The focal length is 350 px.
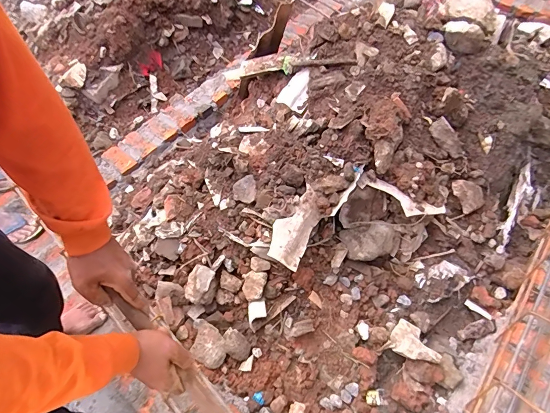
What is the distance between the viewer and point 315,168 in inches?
37.90

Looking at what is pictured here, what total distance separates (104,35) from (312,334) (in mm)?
1493

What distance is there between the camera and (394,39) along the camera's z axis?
3.427 feet

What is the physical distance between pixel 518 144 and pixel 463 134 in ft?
0.503

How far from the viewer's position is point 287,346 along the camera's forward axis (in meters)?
0.963

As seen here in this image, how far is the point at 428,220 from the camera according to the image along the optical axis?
104.6 cm

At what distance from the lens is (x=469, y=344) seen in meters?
1.003

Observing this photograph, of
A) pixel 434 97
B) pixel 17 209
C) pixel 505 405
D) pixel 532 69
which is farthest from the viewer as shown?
pixel 17 209

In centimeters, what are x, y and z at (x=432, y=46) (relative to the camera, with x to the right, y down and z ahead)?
(46.5, -46.9, 103.9)

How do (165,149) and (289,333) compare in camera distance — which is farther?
(165,149)

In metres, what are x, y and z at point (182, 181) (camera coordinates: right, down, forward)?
(-0.277, -0.075, 1.051)

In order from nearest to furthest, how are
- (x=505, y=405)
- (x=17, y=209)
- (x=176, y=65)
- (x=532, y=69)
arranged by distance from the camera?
1. (x=505, y=405)
2. (x=532, y=69)
3. (x=17, y=209)
4. (x=176, y=65)

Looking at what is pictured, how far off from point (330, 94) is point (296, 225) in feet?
1.441

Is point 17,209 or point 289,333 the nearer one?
point 289,333

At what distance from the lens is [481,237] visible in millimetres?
1063

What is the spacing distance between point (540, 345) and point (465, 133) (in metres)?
0.609

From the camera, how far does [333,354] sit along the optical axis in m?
0.947

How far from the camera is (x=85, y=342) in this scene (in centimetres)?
42.0

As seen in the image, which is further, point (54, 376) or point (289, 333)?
point (289, 333)

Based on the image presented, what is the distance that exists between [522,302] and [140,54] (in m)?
1.820

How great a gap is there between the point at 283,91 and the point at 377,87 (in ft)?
0.937

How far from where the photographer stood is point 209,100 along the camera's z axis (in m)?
1.588

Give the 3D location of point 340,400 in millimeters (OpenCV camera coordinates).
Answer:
(171, 507, 924)
